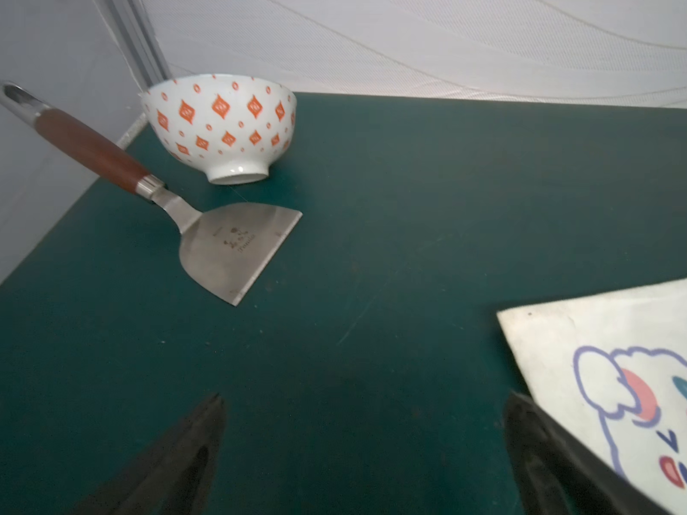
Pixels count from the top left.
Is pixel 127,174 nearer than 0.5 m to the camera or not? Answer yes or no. yes
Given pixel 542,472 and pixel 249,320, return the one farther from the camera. pixel 249,320
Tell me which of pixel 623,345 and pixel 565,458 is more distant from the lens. pixel 623,345
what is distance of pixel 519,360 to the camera ~0.159 m
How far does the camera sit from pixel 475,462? ~0.139 m
